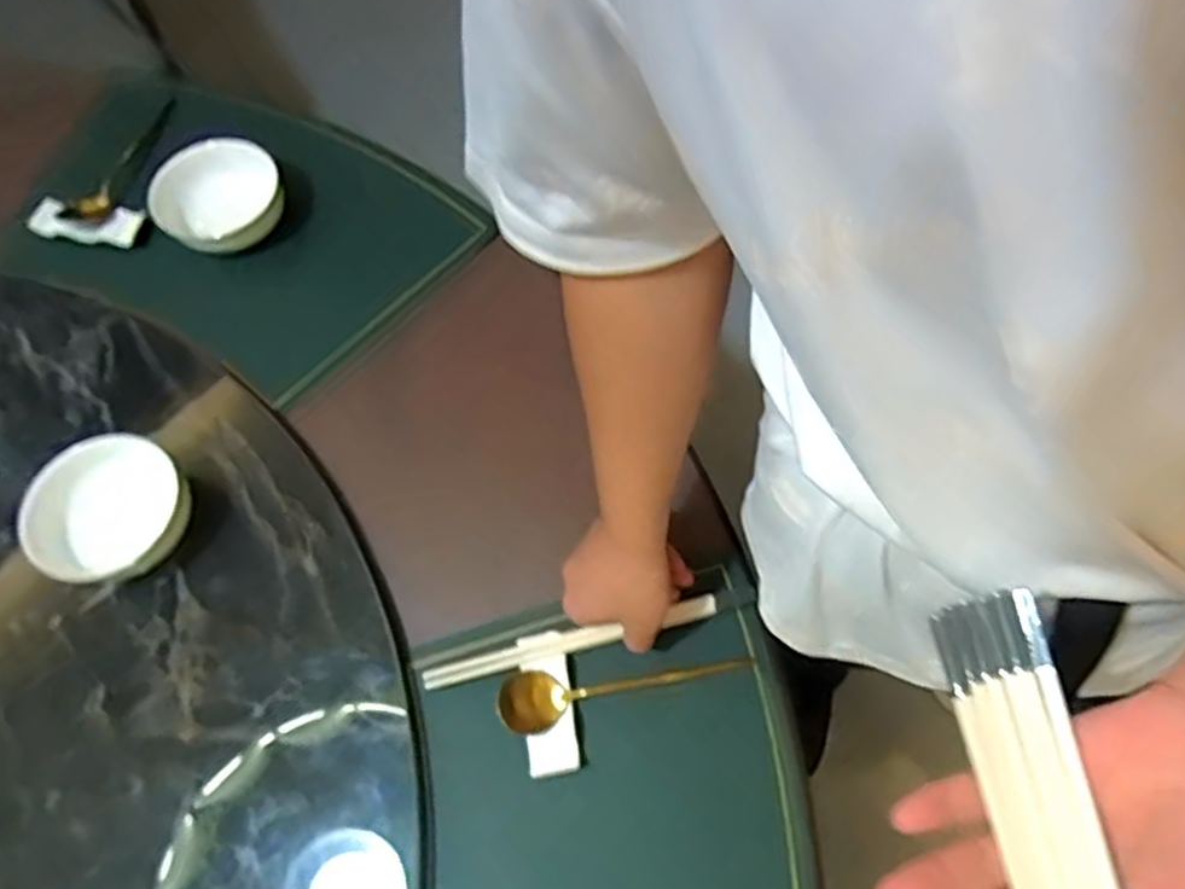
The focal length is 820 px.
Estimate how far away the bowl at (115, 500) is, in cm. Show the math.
Opposite edges: (17, 510), (190, 510)
Real span across the line of sight ≈ 14.0 cm
Span in the image = 190 − 17 = 173 px
Depth = focal length × real span / span in the image = 820 × 14.0 / 173 = 66.4 cm
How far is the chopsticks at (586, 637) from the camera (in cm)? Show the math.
Opposite edges: (421, 679), (716, 601)
Real span across the line of sight ≈ 24.4 cm
Span in the image = √((716 − 421)² + (679 − 601)²) = 305 px
Depth = focal length × real span / span in the image = 820 × 24.4 / 305 = 65.6 cm
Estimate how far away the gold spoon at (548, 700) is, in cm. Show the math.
Opposite edges: (502, 680), (751, 666)
Real span across the line of sight ≈ 19.8 cm
Span in the image = √((751 − 502)² + (680 − 666)²) = 249 px
Depth = focal length × real span / span in the image = 820 × 19.8 / 249 = 65.2 cm
